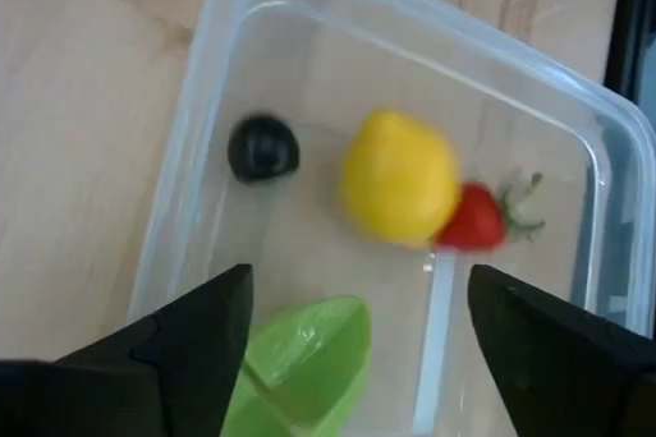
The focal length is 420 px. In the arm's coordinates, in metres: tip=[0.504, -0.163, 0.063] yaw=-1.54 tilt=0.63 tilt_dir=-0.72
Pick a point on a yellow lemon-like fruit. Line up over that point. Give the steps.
Yellow lemon-like fruit: pixel (398, 179)
Spot straight below the gripper: (273, 272)
Gap right in the picture ≈ 0.032 m
Gap up in the picture ≈ 0.034 m
Picture right, in the arm's axes = (cos(yaw), sin(yaw)) = (cos(-1.54), sin(-1.54)) = (0.031, -1.000)
Picture up, in the arm's axes = (-sin(yaw), cos(yaw)) = (1.000, 0.031)
Move = gap right · picture right + gap up · picture up = 0.032 · (0.031, -1.000) + 0.034 · (1.000, 0.031) = (0.035, -0.031) m
Target = tip + move = (0.504, -0.163) + (0.035, -0.031) = (0.539, -0.194) m
Distance to move = √(0.035² + (-0.031)²) = 0.047 m
Already lined up (within 0.02 m)? 0.047 ≥ 0.02, so no
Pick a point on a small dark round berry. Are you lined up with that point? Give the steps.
Small dark round berry: pixel (262, 148)
Spot straight below the gripper: (273, 272)
Gap right in the picture ≈ -0.012 m
Gap up in the picture ≈ 0.044 m
Picture right, in the arm's axes = (cos(yaw), sin(yaw)) = (cos(-1.54), sin(-1.54)) = (0.031, -1.000)
Picture up, in the arm's axes = (-sin(yaw), cos(yaw)) = (1.000, 0.031)
Move = gap right · picture right + gap up · picture up = -0.012 · (0.031, -1.000) + 0.044 · (1.000, 0.031) = (0.044, 0.013) m
Target = tip + move = (0.504, -0.163) + (0.044, 0.013) = (0.548, -0.150) m
Distance to move = √(0.044² + 0.013²) = 0.046 m
Lined up (within 0.02 m)? 0.046 ≥ 0.02, so no
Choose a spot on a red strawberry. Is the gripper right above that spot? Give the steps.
Red strawberry: pixel (476, 217)
Spot straight below the gripper: (273, 272)
Gap right in the picture ≈ 0.082 m
Gap up in the picture ≈ 0.022 m
Picture right, in the arm's axes = (cos(yaw), sin(yaw)) = (cos(-1.54), sin(-1.54)) = (0.031, -1.000)
Picture up, in the arm's axes = (-sin(yaw), cos(yaw)) = (1.000, 0.031)
Move = gap right · picture right + gap up · picture up = 0.082 · (0.031, -1.000) + 0.022 · (1.000, 0.031) = (0.025, -0.081) m
Target = tip + move = (0.504, -0.163) + (0.025, -0.081) = (0.529, -0.244) m
Distance to move = √(0.025² + (-0.081)²) = 0.085 m
Lined up (within 0.02 m)? 0.085 ≥ 0.02, so no
